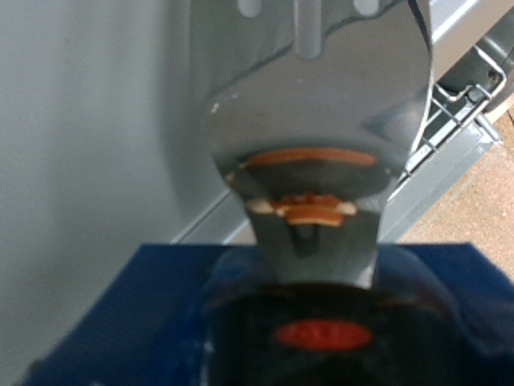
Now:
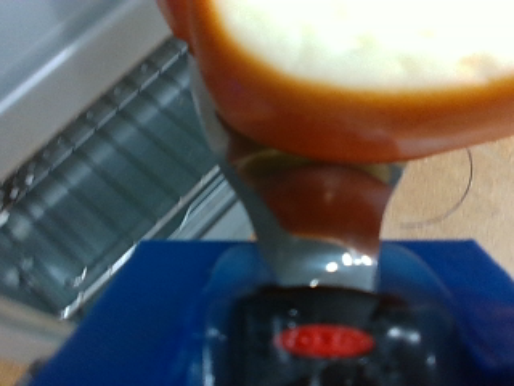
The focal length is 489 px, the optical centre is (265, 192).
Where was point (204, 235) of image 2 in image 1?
hidden
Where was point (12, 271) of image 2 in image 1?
out of view
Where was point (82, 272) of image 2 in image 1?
out of view
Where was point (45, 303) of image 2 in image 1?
out of view
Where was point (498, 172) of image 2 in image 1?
out of view
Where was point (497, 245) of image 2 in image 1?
out of view
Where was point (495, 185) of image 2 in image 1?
out of view
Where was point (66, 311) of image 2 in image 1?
out of view
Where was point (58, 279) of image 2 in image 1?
out of view
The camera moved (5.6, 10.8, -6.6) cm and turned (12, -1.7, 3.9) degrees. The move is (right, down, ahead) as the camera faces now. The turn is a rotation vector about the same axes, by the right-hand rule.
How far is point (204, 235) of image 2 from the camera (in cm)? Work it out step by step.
In image 1: hidden, so can't triangulate
Depth ≈ 33.1 cm
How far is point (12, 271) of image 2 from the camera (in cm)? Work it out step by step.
In image 1: out of view, so can't triangulate
Depth ≈ 26.2 cm
